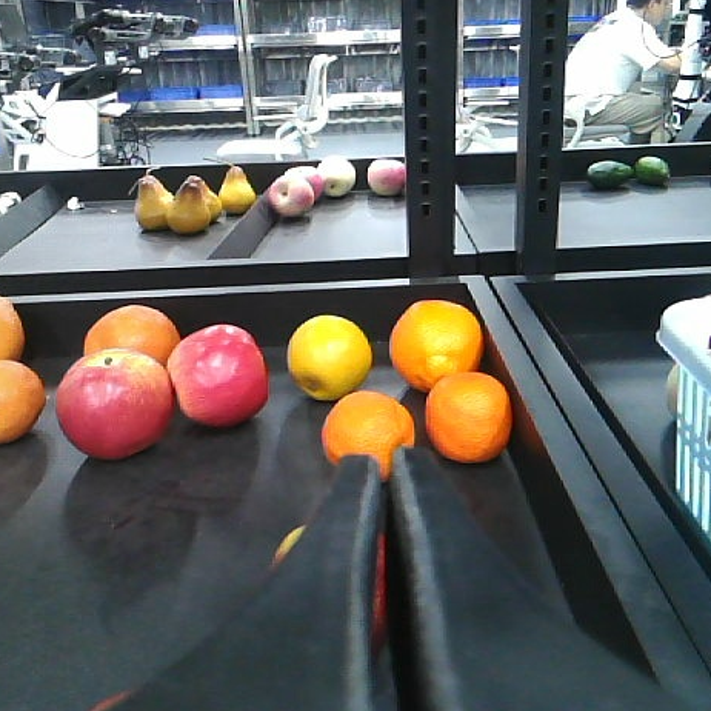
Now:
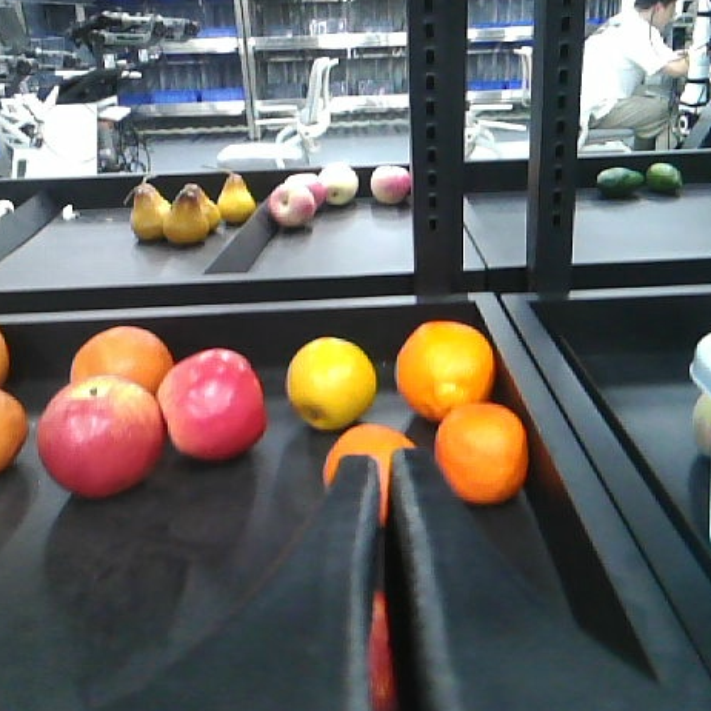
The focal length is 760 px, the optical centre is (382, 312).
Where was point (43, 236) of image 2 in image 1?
[51, 225]
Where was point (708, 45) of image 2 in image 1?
[700, 42]
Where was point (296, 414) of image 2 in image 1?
[296, 386]
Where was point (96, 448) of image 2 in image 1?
[111, 412]
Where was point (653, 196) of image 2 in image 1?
[641, 188]
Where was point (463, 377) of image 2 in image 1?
[453, 350]
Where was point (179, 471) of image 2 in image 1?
[188, 435]
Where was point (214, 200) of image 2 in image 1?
[216, 192]
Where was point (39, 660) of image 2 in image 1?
[64, 596]
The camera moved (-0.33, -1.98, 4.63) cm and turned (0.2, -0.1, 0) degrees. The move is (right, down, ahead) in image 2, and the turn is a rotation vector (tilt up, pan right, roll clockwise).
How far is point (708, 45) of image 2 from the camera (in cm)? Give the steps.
In image 1: (700, 42)
Lens distortion: small
Without the rotation = (700, 42) rotated by (-0.2, 0.1, 0) degrees = (701, 45)
Parallax in x = 701 − 708 = -7 px, too small to triangulate
Depth ≈ 254.2 cm
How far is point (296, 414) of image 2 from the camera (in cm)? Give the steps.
In image 1: (296, 386)
Lens distortion: small
Without the rotation = (296, 386) rotated by (-0.2, 0.1, 0) degrees = (297, 389)
Parallax in y = 389 − 414 = -25 px
Pixels from centre = 389 − 312 = 77 px
Depth = (focal length × move down − pixels from centre × move ahead) ÷ parallax = (760 × (-1.98) − 77 × 4.63) ÷ (-25) = (-1504.8 − 356.51) ÷ (-25) = -1861.31 ÷ (-25) = 74.5 cm
